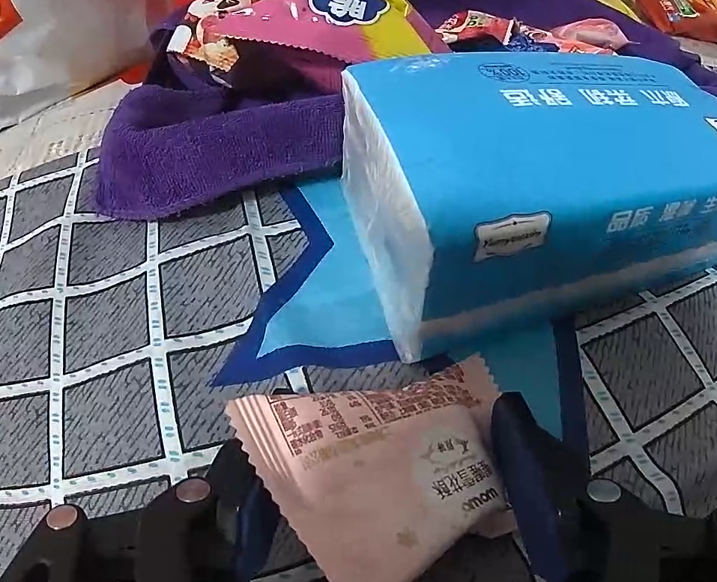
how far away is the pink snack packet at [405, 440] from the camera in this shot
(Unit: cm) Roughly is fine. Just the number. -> 9
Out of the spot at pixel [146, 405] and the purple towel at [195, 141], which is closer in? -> spot at pixel [146, 405]
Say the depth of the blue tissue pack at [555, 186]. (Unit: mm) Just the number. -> 97
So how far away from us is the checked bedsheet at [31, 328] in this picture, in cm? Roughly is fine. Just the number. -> 14
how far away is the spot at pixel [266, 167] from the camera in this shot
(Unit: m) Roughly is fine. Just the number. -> 0.17
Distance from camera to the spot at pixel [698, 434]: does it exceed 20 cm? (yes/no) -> No
